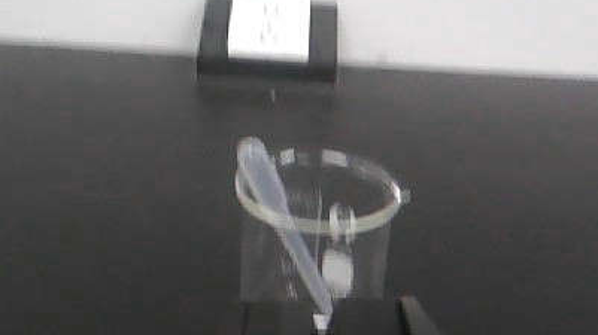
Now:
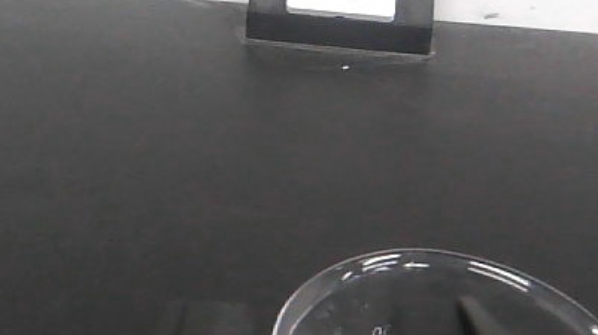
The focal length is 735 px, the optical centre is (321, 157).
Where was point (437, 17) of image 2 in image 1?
[340, 57]
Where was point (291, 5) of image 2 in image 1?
[231, 51]
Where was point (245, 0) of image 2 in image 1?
[195, 48]
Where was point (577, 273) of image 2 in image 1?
[424, 208]
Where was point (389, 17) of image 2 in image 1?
[304, 57]
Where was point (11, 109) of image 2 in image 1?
[31, 128]
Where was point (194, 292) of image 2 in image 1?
[181, 224]
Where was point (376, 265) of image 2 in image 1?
[288, 163]
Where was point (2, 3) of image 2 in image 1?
[2, 56]
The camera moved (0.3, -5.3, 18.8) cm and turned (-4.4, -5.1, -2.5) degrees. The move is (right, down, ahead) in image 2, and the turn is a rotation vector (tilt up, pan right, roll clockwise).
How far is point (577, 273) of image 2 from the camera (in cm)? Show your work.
In image 1: (424, 208)
Lens distortion: small
Corrected for the turn = (424, 208) rotated by (4.4, 5.1, 2.5) degrees = (490, 158)
Disparity in y = 158 - 273 = -115 px
Pixels from centre = 158 - 157 = 1 px
Depth = (focal length * move down - pixels from centre * move ahead) / disparity = (735 * (-5.3) - 1 * 18.8) / (-115) = (-3895.5 - 18.8) / (-115) = -3914.3 / (-115) = 34.0 cm
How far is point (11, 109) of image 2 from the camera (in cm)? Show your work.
In image 1: (31, 128)
Lens distortion: small
Corrected for the turn = (31, 128) rotated by (4.4, 5.1, 2.5) degrees = (105, 62)
Disparity in x = 105 - 11 = 94 px
Pixels from centre = 105 - 321 = -216 px
Depth = (focal length * move right - pixels from centre * move ahead) / disparity = (735 * 0.3 - (-216) * 18.8) / 94 = (220.5 - (-4060.8)) / 94 = 4281.3 / 94 = 45.5 cm
